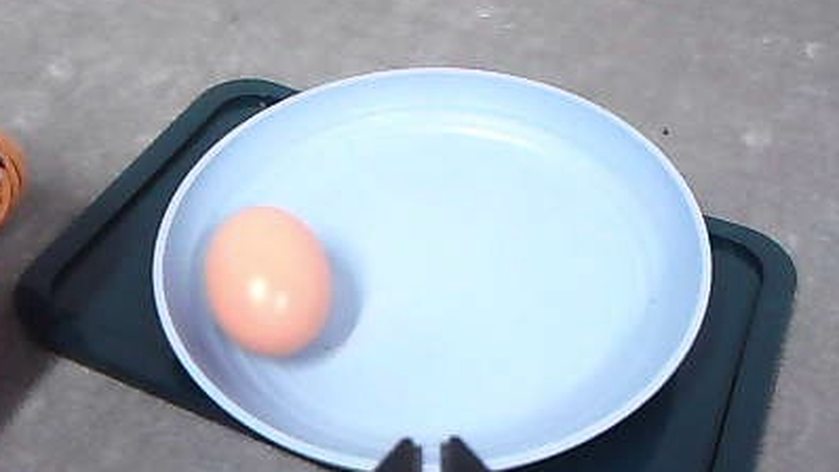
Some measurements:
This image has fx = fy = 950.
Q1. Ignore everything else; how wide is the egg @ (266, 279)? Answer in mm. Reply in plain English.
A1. The real width of the egg @ (266, 279) is roughly 43 mm.

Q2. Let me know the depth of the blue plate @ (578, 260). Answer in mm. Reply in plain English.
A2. Seen from the camera, the blue plate @ (578, 260) lies at a depth of 368 mm.

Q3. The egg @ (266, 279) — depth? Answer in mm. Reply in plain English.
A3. From where the picture was taken, the egg @ (266, 279) is about 319 mm away.

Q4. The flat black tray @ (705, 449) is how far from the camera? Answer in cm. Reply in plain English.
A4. Seen from the camera, the flat black tray @ (705, 449) lies at a depth of 32.2 cm.

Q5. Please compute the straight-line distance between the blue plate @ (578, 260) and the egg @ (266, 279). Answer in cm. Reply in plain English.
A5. Between the blue plate @ (578, 260) and the egg @ (266, 279), the distance is 12.2 cm.

